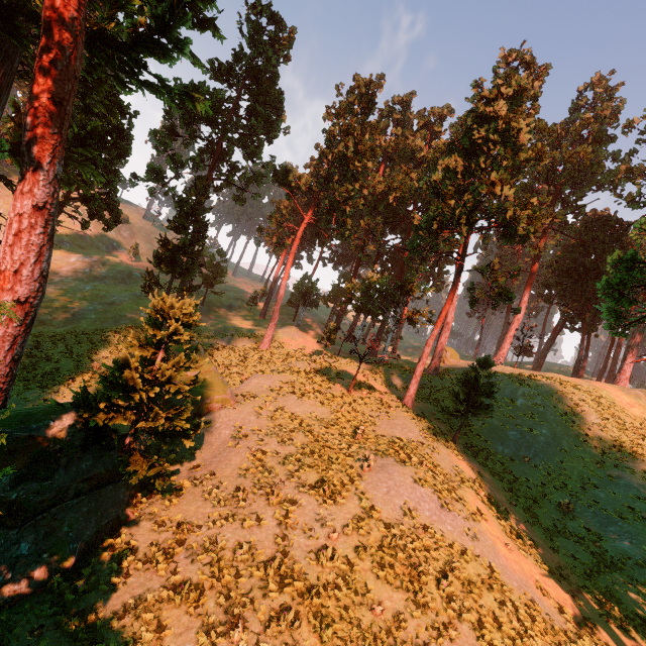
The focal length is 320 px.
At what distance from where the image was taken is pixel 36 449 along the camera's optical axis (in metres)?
10.4

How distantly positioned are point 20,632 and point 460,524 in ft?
47.1

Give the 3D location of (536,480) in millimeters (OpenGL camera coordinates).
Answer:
(14086, -10423, -21312)

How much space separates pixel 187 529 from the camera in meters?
11.5

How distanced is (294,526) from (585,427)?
25764 millimetres

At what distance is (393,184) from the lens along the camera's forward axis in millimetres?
40594

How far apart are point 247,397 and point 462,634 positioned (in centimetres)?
1461

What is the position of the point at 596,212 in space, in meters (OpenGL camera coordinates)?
(46.10, 18.66, -54.53)

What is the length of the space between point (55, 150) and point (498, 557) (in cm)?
2232

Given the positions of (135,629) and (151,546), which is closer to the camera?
(135,629)

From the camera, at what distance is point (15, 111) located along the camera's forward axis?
24.2m

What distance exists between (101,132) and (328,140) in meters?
20.5

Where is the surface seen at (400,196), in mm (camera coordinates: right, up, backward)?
(9675, 15871, -40469)

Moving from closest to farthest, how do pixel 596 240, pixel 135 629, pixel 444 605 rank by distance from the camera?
pixel 135 629 < pixel 444 605 < pixel 596 240

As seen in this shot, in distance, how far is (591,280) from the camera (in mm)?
42469

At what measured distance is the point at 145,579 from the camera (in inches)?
391

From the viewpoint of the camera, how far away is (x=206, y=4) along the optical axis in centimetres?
2166

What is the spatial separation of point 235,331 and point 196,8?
1110 inches

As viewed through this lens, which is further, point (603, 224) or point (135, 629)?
point (603, 224)

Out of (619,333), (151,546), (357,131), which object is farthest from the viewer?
(357,131)

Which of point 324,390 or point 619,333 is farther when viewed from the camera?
point 324,390

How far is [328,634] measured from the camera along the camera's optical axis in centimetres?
868

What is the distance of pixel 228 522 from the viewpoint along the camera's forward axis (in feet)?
38.5
